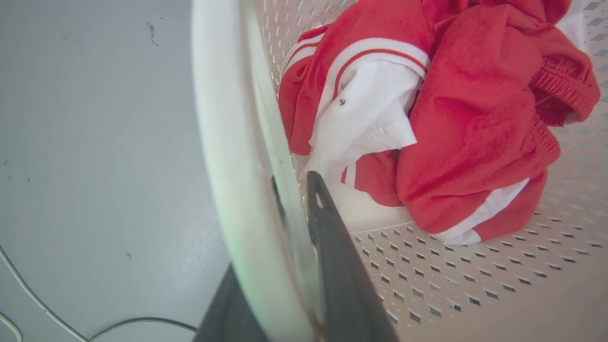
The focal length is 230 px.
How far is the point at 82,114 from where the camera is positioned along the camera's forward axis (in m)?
0.393

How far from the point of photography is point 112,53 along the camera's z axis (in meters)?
0.387

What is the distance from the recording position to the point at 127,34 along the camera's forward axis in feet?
1.266

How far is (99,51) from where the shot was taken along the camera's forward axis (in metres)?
0.384

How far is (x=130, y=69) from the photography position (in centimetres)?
39.3

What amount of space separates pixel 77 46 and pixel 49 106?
11.6cm

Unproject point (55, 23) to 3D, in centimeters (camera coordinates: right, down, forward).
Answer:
(-42.7, -24.1, 37.1)

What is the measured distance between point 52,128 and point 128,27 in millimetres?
226

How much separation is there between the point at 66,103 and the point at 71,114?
20mm

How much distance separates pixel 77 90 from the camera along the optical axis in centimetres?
38.8

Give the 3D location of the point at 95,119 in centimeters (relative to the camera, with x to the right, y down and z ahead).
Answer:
(-36.5, -7.7, 39.5)

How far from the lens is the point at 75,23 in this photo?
37.4cm

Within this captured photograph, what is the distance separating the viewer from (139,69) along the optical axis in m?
0.394

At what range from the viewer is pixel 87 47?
15.02 inches

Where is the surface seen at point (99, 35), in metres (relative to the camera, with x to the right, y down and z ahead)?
(-0.350, -0.220, 0.381)
